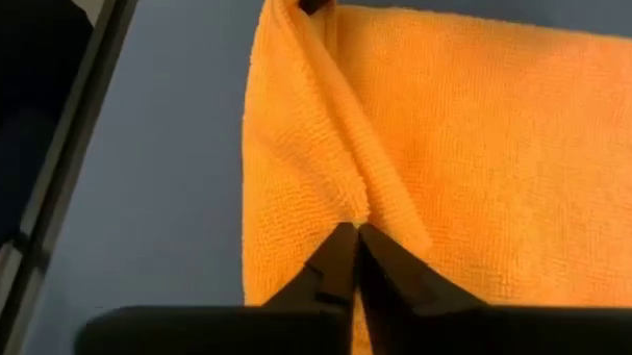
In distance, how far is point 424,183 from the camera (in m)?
0.13

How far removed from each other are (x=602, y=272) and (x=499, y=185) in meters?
0.05

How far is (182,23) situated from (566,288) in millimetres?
226

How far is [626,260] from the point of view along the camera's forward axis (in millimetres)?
129

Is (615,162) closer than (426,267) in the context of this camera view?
No

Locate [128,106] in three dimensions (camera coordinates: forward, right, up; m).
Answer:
(0.172, -0.095, 0.036)

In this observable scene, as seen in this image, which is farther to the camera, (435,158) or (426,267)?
(435,158)

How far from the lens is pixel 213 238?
0.477ft

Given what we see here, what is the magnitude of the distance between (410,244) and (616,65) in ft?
0.44

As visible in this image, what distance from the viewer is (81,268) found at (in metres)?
0.14

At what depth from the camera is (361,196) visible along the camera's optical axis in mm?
112

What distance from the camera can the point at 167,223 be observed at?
148mm

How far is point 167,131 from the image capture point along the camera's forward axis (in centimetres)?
16.6

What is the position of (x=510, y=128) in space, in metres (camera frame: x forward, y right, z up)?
(0.145, 0.085, 0.021)

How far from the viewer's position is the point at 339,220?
11.0 centimetres

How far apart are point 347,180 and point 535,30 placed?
125 mm

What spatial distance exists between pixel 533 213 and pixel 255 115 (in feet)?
0.39

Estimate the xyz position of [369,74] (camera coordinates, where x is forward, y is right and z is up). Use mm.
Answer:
(149, 24, 46)

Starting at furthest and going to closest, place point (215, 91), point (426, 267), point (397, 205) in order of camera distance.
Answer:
point (215, 91) > point (397, 205) > point (426, 267)

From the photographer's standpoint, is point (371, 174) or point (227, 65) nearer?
point (371, 174)

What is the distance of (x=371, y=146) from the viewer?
0.12 m

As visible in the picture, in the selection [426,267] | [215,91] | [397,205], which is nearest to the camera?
[426,267]
